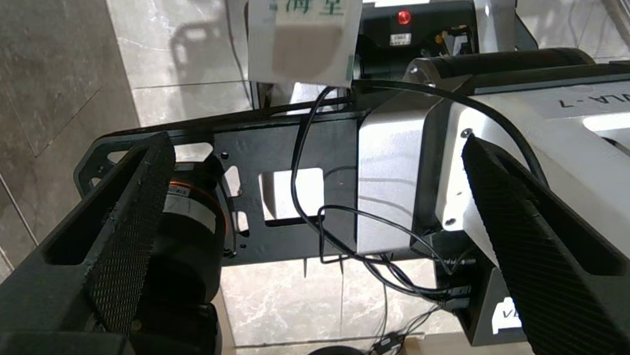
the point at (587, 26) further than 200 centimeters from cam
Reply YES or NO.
NO.
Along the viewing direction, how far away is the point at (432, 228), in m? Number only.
0.414
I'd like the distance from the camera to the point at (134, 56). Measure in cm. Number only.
98.5
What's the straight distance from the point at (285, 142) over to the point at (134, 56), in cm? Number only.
84.8
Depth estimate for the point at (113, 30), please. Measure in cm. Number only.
93.2
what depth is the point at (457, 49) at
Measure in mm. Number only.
831
